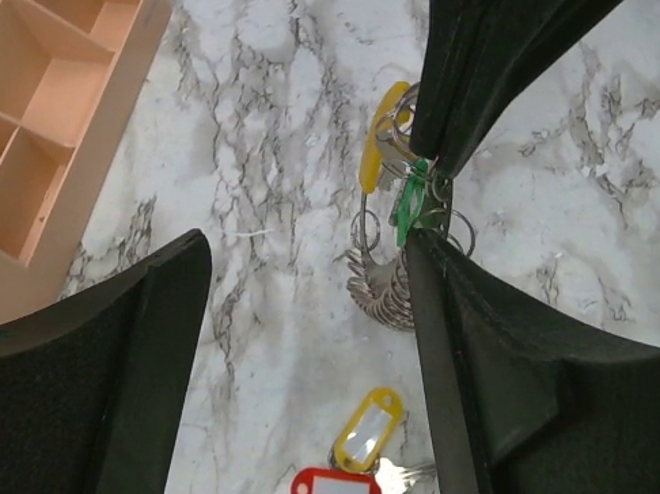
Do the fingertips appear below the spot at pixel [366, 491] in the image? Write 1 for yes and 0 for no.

0

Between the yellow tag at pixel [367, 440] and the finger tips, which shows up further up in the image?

the finger tips

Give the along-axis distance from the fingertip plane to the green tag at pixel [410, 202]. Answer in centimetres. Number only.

1.7

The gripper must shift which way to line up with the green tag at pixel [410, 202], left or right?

right

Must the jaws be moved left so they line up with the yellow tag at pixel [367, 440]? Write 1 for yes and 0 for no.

0

